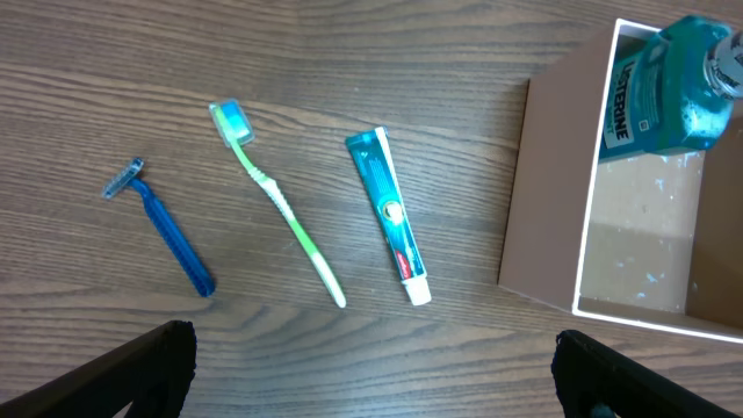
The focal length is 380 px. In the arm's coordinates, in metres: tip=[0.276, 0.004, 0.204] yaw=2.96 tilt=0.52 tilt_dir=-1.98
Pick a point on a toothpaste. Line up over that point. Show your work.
Toothpaste: pixel (367, 144)
Where the gripper would land: (337, 264)
Offset right in the picture ≈ 0.023 m
Offset up in the picture ≈ 0.098 m
Picture right, in the arm's axes = (cos(yaw), sin(yaw)) = (cos(2.96), sin(2.96)) = (-0.984, 0.181)
Picture up, in the arm's axes = (-sin(yaw), cos(yaw)) = (-0.181, -0.984)
Move = offset right · picture right + offset up · picture up = 0.023 · (-0.984, 0.181) + 0.098 · (-0.181, -0.984) = (-0.040, -0.092) m
New position = tip + move = (0.276, 0.004) + (-0.040, -0.092) = (0.236, -0.088) m
Distance to move = √((-0.040)² + (-0.092)²) = 0.100 m
Lined up to begin with (within 0.02 m)? 0.100 ≥ 0.02, so no
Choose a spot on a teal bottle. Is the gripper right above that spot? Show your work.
Teal bottle: pixel (677, 81)
Where the gripper would land: (337, 264)
Offset right in the picture ≈ 0.177 m
Offset up in the picture ≈ 0.111 m
Picture right, in the arm's axes = (cos(yaw), sin(yaw)) = (cos(2.96), sin(2.96)) = (-0.984, 0.181)
Picture up, in the arm's axes = (-sin(yaw), cos(yaw)) = (-0.181, -0.984)
Move = offset right · picture right + offset up · picture up = 0.177 · (-0.984, 0.181) + 0.111 · (-0.181, -0.984) = (-0.194, -0.077) m
New position = tip + move = (0.276, 0.004) + (-0.194, -0.077) = (0.082, -0.073) m
Distance to move = √((-0.194)² + (-0.077)²) = 0.209 m
Lined up (within 0.02 m)? 0.209 ≥ 0.02, so no
